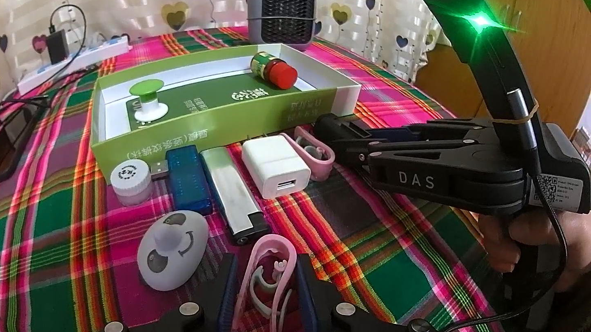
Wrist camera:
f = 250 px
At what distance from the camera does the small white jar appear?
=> 136 mm.
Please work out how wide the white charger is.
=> 33 mm.
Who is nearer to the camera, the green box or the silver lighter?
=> The silver lighter.
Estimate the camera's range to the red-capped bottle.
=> 244 mm.
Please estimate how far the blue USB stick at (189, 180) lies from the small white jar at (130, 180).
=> 37 mm.
